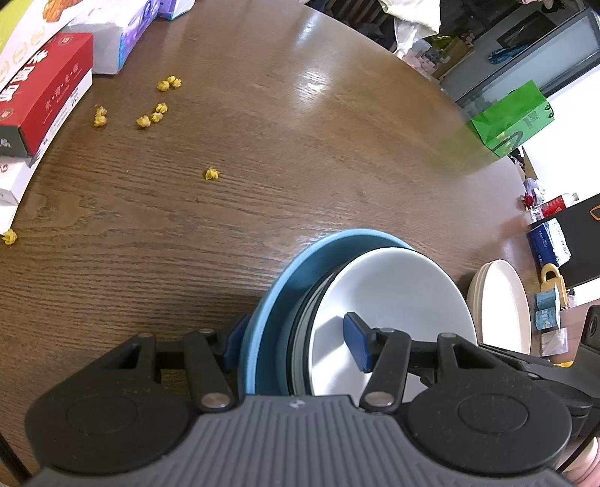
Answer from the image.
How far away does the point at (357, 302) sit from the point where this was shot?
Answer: 15.2 cm
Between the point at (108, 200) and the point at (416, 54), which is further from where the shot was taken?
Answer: The point at (416, 54)
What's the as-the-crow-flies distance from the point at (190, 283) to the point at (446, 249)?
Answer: 31.5 cm
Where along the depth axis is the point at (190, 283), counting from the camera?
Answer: 17.5 cm
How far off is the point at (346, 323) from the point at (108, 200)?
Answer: 17.3 cm
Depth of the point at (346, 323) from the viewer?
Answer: 13.0 cm
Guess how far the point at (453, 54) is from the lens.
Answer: 277.0 cm
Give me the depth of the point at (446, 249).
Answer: 33.7 cm
